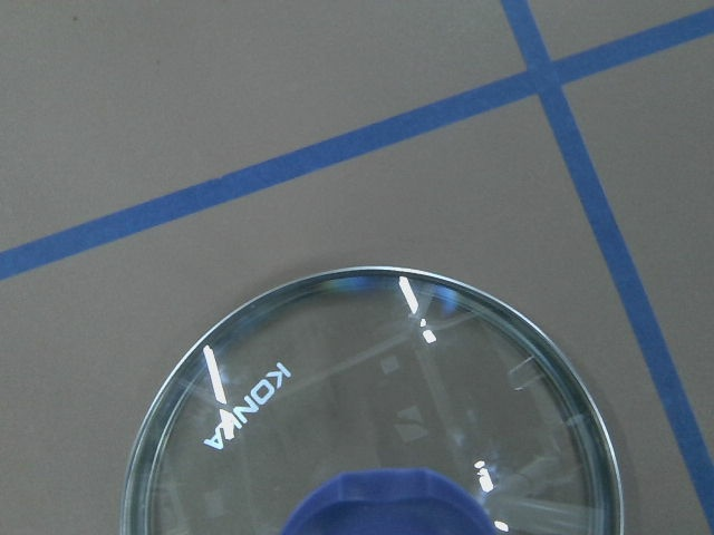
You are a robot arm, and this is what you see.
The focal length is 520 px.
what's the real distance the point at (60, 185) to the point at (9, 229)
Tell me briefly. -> They're about 25 millimeters apart.
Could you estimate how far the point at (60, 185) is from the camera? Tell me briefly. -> That's 196 millimeters.
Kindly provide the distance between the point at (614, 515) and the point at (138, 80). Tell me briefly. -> Around 243 millimeters.
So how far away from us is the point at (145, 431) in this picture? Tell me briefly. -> 187 millimeters, roughly.
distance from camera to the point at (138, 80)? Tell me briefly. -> Roughly 200 millimeters.
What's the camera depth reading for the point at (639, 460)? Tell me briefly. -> 195 millimeters.
